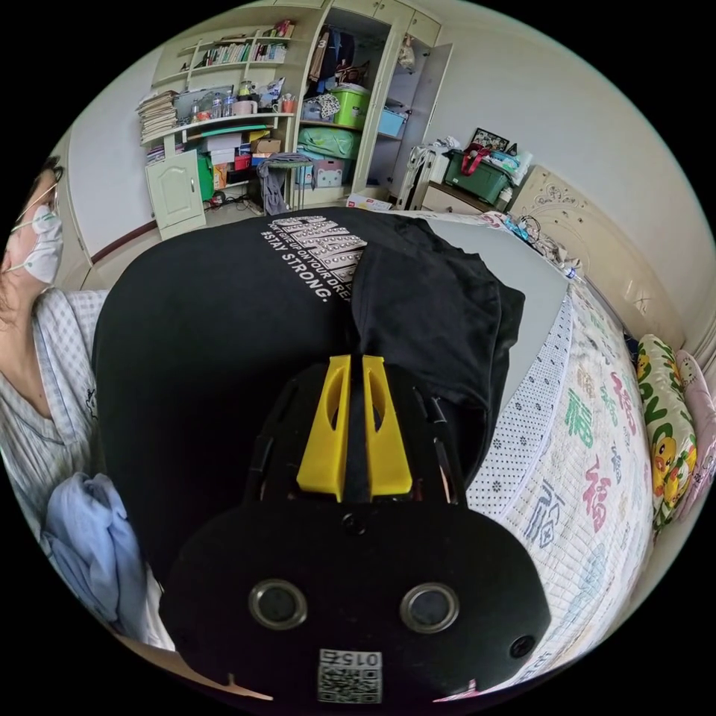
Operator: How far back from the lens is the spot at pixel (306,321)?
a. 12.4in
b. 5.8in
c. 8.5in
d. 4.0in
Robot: c
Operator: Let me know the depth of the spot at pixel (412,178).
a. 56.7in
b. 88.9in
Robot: a
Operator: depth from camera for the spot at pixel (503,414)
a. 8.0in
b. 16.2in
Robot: a
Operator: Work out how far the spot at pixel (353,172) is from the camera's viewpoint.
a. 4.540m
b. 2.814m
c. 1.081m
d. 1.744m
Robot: d
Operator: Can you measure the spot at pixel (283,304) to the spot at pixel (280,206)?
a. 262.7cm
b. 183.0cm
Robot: b
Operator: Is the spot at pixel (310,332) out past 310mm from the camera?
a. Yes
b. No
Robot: b
